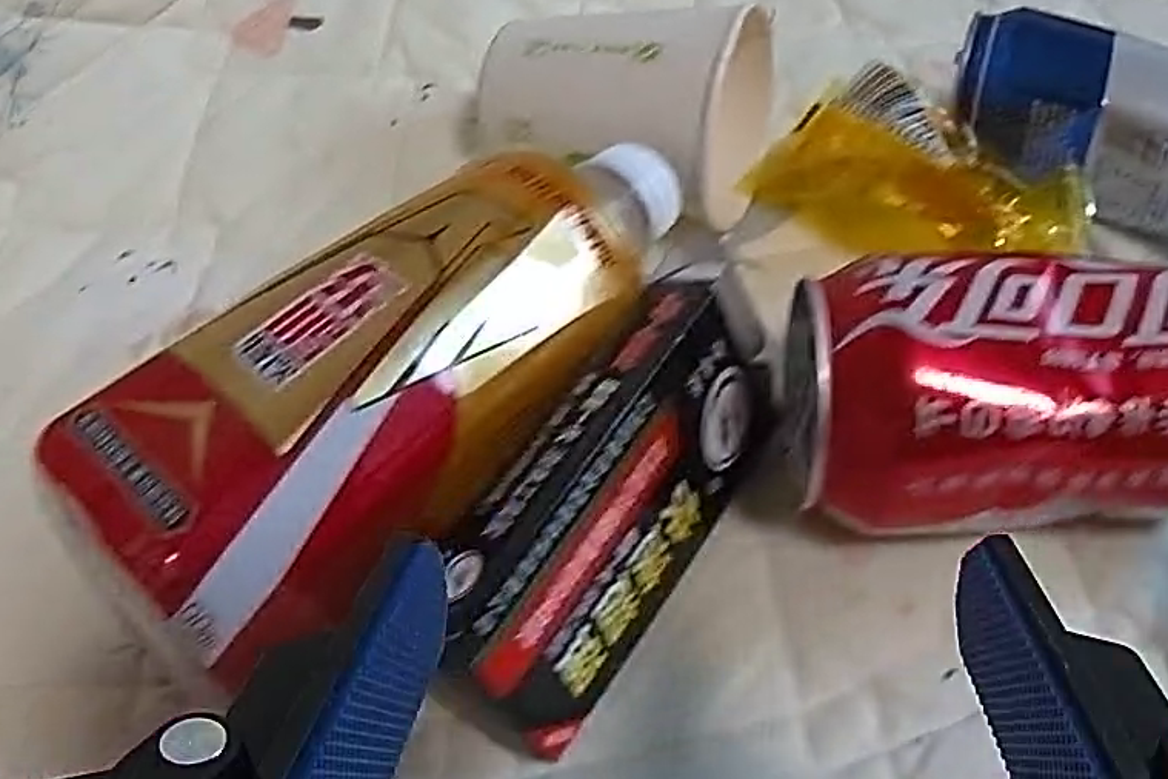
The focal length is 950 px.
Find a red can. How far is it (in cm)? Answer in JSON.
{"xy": [954, 393], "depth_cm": 18.8}
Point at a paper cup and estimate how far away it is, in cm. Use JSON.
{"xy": [680, 80], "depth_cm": 27.1}
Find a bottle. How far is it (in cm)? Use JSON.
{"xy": [236, 478], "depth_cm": 15.0}
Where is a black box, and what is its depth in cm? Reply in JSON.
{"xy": [587, 533], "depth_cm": 18.3}
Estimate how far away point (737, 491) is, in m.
0.235
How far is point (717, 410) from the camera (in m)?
0.223
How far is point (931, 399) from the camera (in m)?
0.188
